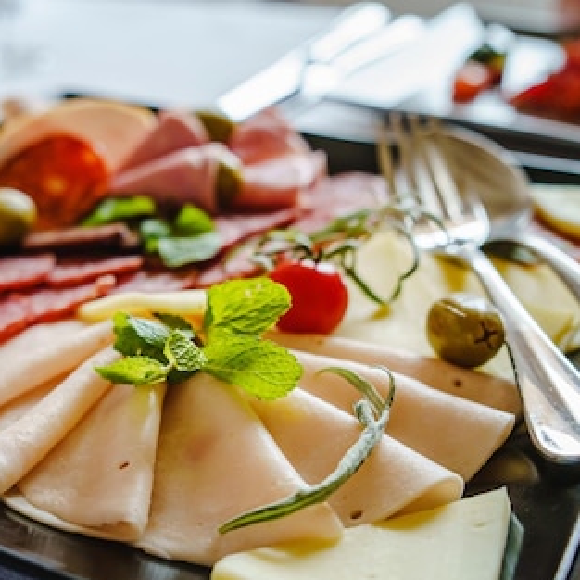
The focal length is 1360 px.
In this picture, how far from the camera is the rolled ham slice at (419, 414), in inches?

About 18.4 inches.

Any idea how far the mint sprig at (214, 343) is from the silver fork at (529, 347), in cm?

I get 11.5 centimeters.

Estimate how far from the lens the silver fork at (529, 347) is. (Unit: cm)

49.2 centimeters from the camera.

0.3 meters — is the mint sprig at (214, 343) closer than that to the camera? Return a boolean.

False

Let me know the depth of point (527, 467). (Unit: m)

That's 0.448 meters.

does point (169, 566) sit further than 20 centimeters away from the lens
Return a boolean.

True

